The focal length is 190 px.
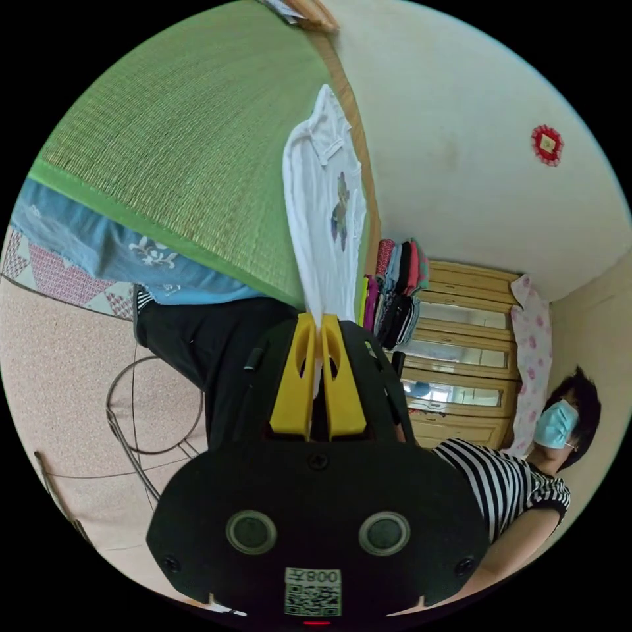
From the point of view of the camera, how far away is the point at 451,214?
107.2 cm

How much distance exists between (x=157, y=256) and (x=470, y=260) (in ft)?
7.537

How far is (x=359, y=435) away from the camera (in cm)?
6.1

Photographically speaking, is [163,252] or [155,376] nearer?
[163,252]

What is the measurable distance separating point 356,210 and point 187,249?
725 mm

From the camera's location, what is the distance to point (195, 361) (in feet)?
0.844

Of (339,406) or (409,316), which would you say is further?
(409,316)

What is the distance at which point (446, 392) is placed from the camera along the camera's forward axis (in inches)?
56.75

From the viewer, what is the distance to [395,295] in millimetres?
1392

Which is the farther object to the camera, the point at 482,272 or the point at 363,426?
the point at 482,272

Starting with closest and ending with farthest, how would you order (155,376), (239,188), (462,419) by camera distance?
(239,188), (155,376), (462,419)

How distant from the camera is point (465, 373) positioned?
1.413 meters

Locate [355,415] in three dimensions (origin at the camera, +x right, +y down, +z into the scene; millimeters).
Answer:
(14, 36, 65)

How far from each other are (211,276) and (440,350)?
1.894 metres

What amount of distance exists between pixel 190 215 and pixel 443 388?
6.557ft

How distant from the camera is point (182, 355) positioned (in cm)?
26.8

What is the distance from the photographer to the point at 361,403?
7.0 cm

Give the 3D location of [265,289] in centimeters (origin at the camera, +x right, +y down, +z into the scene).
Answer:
(-6.7, -4.0, 23.1)

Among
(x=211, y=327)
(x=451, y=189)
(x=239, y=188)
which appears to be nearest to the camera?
(x=239, y=188)

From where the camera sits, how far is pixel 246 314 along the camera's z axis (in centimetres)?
25.0

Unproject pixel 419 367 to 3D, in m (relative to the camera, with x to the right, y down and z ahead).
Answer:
(0.949, 0.432, 1.563)

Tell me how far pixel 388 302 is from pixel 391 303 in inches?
0.90

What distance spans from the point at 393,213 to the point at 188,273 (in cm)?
157.3
